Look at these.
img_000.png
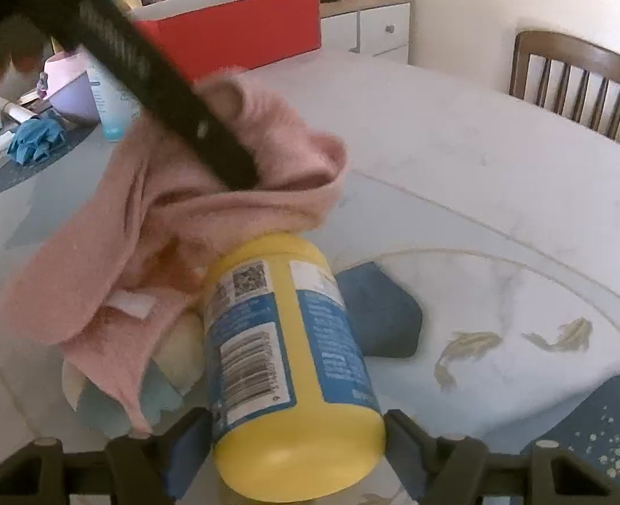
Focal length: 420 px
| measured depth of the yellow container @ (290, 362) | 0.125 m |
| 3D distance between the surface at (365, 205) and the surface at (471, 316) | 0.115 m |
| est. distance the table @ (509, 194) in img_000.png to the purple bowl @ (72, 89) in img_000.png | 0.462 m |
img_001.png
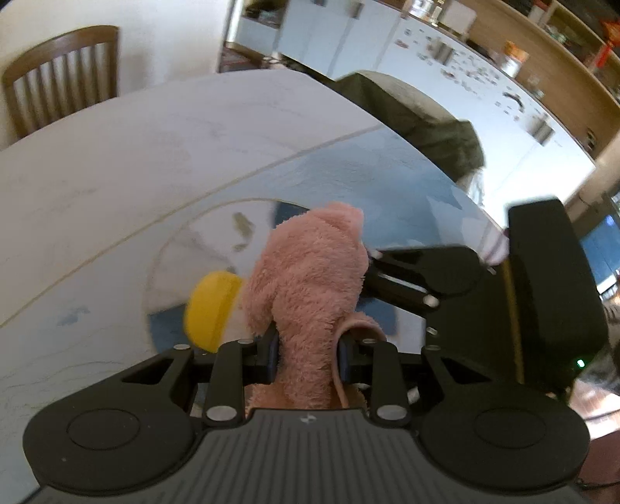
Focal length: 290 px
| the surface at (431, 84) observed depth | 1.558 m |
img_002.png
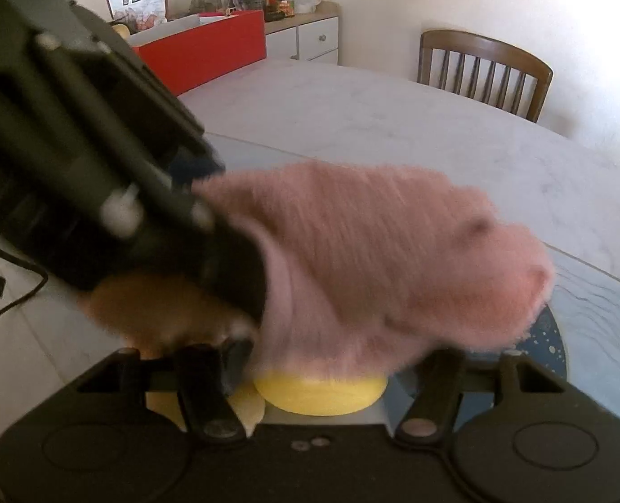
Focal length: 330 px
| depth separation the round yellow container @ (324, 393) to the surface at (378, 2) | 0.789 m |
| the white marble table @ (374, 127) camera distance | 0.373 m |
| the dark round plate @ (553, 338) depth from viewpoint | 0.182 m |
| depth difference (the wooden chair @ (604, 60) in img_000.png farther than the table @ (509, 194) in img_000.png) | 0.485 m |
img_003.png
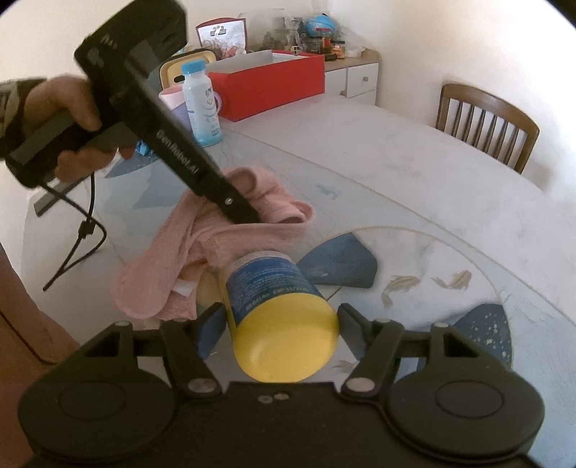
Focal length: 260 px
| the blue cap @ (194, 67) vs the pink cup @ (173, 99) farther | The pink cup |
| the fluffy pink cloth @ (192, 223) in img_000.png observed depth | 0.175 m |
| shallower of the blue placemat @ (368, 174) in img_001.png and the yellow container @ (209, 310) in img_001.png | The yellow container |
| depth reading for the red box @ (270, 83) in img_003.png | 0.502 m |
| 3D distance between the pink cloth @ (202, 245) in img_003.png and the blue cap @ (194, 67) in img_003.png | 0.331 m |
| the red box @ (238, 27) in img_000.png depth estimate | 0.515 m |
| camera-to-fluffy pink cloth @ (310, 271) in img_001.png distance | 0.135 m |
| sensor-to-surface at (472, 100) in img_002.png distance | 0.457 m |
